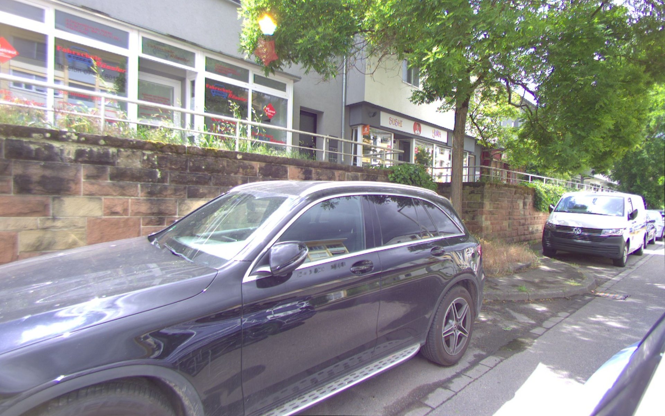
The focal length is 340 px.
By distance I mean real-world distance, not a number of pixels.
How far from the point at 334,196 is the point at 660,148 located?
33539 mm

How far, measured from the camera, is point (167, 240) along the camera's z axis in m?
2.59

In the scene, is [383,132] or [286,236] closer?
[286,236]

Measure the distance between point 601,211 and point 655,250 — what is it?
5.10 m

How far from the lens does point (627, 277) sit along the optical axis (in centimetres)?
728

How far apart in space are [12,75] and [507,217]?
36.6 ft

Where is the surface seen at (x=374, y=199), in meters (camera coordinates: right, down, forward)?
(0.35, -0.03, 2.60)

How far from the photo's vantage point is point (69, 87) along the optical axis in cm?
352

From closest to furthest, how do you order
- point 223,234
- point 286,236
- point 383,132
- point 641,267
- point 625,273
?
point 223,234
point 286,236
point 625,273
point 641,267
point 383,132

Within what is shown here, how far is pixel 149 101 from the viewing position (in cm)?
396

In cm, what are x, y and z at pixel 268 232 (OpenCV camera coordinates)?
(-61, 29, 353)

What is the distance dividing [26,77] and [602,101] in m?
7.35

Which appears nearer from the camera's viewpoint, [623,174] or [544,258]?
[544,258]

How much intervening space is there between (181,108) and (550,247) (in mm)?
10231

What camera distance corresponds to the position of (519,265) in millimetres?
6861

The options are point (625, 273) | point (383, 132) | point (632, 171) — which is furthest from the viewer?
point (632, 171)

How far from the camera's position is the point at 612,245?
8.65 m

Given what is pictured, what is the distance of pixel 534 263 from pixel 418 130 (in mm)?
7750

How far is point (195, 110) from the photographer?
4.34 metres

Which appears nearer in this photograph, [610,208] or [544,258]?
[544,258]

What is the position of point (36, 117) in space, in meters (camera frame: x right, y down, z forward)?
(-2.95, -0.84, 3.48)

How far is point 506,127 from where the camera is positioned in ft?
38.0

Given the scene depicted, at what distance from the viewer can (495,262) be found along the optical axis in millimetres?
6565
